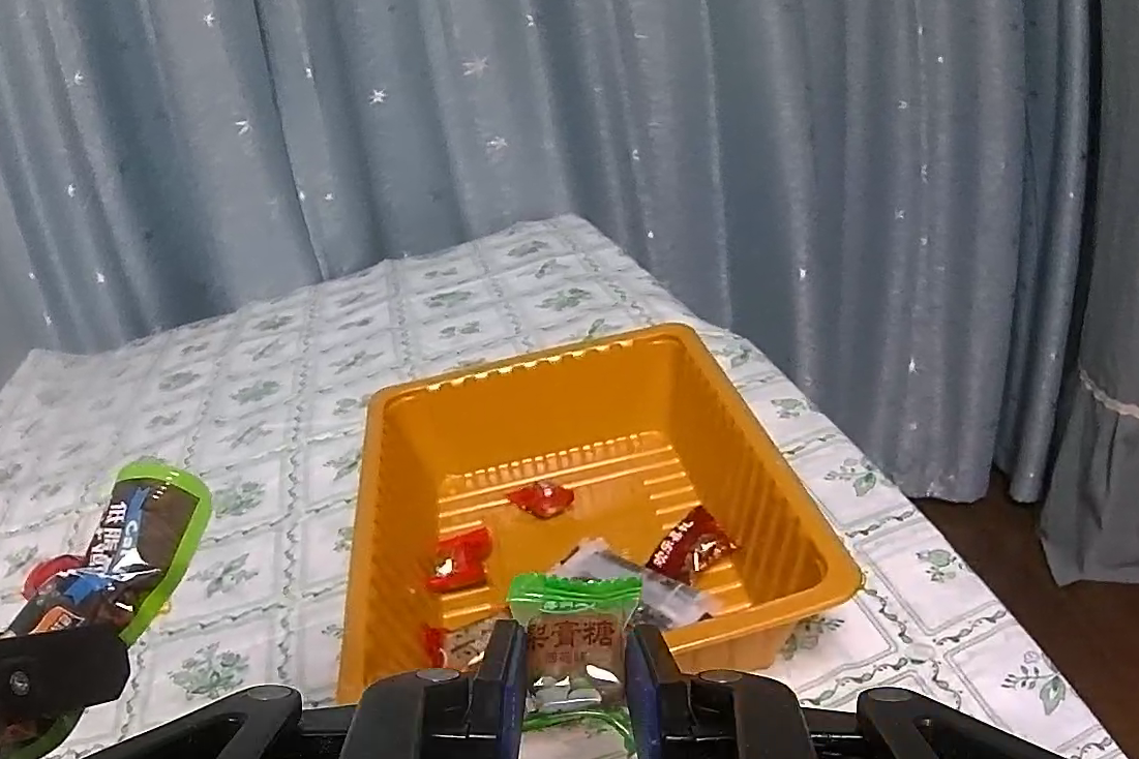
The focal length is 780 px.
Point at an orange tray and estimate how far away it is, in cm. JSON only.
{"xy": [637, 420], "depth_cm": 51.4}
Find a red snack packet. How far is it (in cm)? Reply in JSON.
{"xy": [694, 542], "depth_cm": 38.9}
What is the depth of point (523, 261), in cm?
82.4
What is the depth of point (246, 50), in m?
0.75
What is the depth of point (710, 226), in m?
1.09
